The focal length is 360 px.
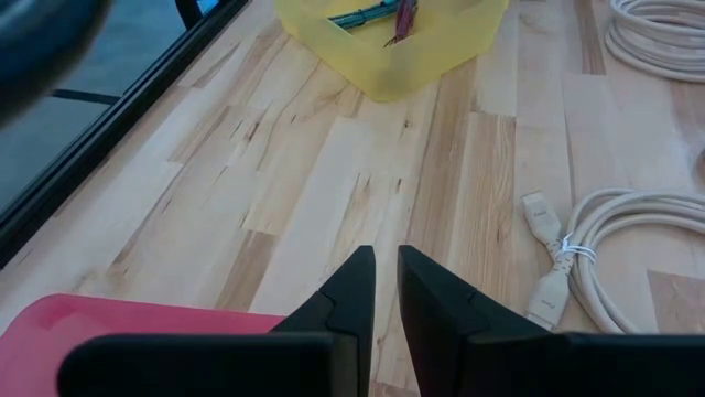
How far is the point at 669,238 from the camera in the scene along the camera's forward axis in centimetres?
25.9

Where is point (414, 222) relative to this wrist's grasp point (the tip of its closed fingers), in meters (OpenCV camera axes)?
(0.038, -0.003, 0.180)

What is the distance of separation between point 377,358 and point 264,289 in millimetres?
97

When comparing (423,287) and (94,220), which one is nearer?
(423,287)

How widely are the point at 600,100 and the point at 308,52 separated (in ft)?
1.097

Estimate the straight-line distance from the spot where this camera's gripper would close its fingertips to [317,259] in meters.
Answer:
0.176

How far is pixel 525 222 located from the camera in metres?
0.279

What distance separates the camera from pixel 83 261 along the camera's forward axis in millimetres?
300

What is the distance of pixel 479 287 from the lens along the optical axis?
25.2cm

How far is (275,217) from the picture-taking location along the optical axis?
306 mm

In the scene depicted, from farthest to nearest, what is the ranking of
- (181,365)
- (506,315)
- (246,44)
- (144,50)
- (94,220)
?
(144,50), (246,44), (94,220), (506,315), (181,365)

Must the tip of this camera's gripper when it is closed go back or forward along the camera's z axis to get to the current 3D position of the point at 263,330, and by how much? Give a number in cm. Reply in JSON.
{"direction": "forward", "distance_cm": 8.5}

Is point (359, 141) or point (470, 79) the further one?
point (470, 79)

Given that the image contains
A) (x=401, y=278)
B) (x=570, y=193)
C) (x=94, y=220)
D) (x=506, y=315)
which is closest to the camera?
(x=506, y=315)

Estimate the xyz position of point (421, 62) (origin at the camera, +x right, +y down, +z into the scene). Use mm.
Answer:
(68, -143, 363)

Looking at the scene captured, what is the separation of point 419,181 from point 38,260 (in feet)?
1.108

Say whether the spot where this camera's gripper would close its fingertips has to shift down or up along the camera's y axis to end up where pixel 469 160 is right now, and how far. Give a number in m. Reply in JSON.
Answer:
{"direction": "up", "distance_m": 0.057}

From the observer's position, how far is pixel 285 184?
327mm

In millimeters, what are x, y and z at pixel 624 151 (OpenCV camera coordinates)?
(236, -44, 309)

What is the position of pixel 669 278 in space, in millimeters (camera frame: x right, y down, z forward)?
(214, 52, 241)

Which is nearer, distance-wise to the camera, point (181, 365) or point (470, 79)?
point (181, 365)

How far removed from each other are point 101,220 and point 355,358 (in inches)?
14.08

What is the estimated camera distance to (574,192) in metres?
0.290

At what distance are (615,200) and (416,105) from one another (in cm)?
19.7

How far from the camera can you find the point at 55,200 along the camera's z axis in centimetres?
33.8

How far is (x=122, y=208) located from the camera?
33.1cm

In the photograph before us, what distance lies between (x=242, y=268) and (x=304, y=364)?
262 mm
